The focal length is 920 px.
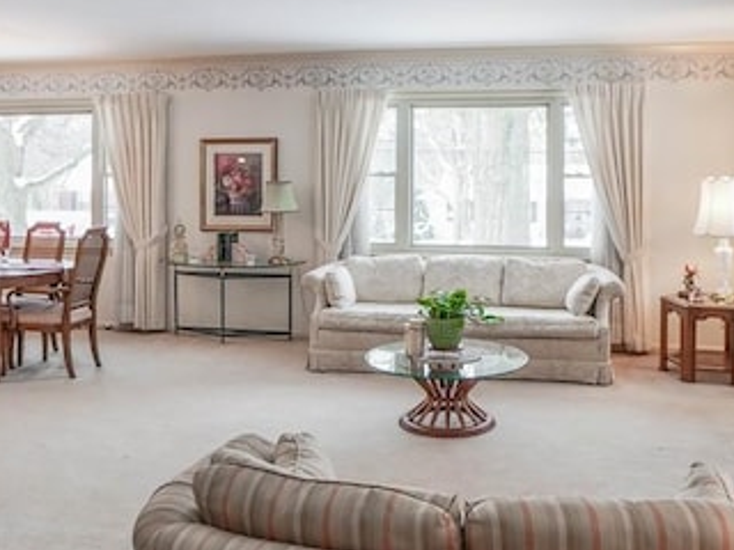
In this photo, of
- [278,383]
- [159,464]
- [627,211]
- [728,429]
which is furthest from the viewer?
[627,211]

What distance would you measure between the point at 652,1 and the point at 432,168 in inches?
104

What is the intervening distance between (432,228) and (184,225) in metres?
2.23

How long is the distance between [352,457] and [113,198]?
15.4 feet

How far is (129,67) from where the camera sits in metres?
8.20

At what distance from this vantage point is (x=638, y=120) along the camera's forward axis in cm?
754

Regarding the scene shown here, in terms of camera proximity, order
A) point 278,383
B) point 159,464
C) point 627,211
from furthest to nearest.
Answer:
1. point 627,211
2. point 278,383
3. point 159,464

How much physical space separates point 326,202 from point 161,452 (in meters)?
3.68

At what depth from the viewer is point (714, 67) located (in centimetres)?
751

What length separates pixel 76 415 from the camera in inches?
209

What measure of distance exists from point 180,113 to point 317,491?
22.9 feet

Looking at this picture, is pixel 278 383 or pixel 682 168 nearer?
pixel 278 383

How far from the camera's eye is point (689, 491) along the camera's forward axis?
6.26ft

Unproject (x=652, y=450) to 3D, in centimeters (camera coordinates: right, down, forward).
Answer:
(145, 90, 489)

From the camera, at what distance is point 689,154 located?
760 centimetres

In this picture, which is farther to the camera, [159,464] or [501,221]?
[501,221]

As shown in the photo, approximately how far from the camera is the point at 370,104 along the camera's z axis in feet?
25.6

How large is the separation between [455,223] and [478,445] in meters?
3.42

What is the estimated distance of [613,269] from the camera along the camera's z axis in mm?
7702

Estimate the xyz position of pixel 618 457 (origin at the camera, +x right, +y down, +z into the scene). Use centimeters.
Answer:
(124, 91, 475)

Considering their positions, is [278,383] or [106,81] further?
[106,81]

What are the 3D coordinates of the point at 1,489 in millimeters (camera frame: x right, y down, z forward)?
(-1639, 962, 4019)

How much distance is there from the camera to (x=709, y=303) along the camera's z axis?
22.0 ft
